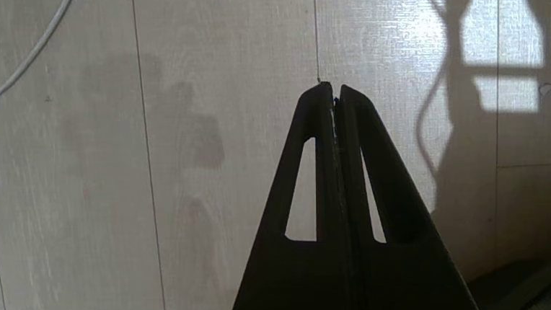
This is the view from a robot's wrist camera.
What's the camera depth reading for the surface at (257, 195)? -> 54.7cm
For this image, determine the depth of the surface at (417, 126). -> 51.8cm
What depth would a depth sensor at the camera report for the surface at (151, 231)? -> 56.2cm
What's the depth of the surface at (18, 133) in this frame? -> 54.4cm
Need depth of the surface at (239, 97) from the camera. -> 52.0cm
